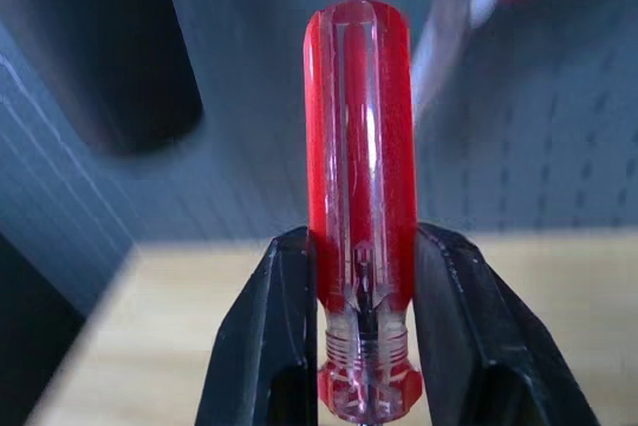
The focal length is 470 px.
From the lens, the red-handled screwdriver is about 10 cm away.
In the real world, the longest dimension of the red-handled screwdriver is about 9 cm.
